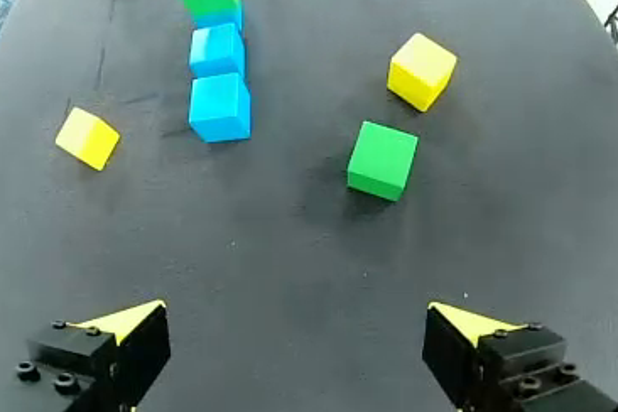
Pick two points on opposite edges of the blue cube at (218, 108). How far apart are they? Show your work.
Real size ≈ 3.9 cm
Edges: (217, 77), (221, 141)
Apparent size = √((221 - 217)² + (141 - 77)²) = 64 px
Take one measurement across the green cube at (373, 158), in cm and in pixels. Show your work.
Real size ≈ 3.0 cm
Edges: (352, 151), (408, 170)
Apparent size = √((408 - 352)² + (170 - 151)²) = 59 px
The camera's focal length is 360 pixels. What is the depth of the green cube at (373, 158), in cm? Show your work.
Distance = focal length · real size / apparent size = 360 · 3.0 / 59 = 18.3 cm
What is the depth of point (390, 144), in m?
0.178
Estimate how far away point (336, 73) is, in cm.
22.9
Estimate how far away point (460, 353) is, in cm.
7.7
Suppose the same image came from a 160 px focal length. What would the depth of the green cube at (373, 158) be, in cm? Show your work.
Distance = focal length · real size / apparent size = 160 · 3.0 / 59 = 8.1 cm
